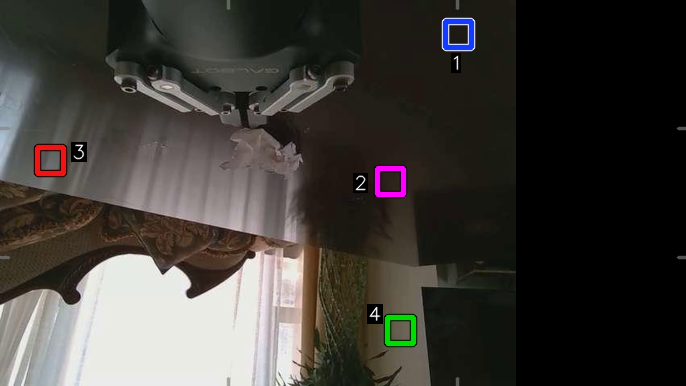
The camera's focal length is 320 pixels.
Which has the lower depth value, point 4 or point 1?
Point 1.

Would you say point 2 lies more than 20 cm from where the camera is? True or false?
True.

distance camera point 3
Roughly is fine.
32 cm.

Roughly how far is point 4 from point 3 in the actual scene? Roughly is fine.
269 cm.

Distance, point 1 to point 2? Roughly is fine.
17 cm.

